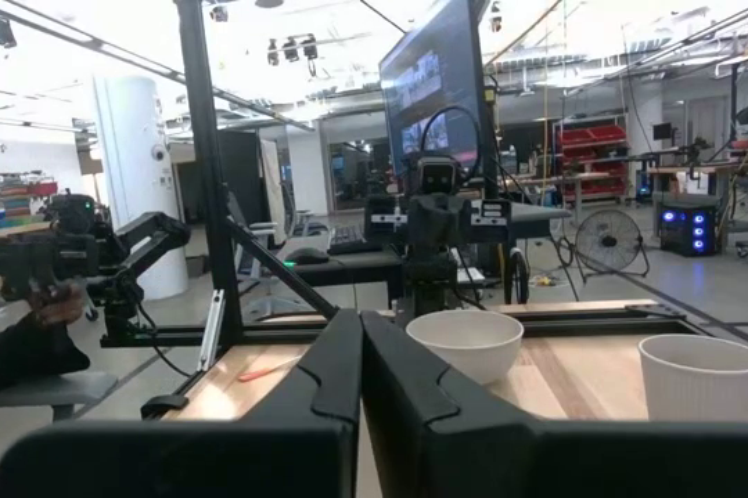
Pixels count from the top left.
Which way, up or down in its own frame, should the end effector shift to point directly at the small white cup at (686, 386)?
down
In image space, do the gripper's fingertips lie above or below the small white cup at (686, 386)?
above
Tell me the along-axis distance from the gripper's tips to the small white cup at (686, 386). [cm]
about 20.2 centimetres
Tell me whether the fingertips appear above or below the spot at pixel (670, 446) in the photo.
above
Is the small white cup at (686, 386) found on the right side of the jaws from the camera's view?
yes
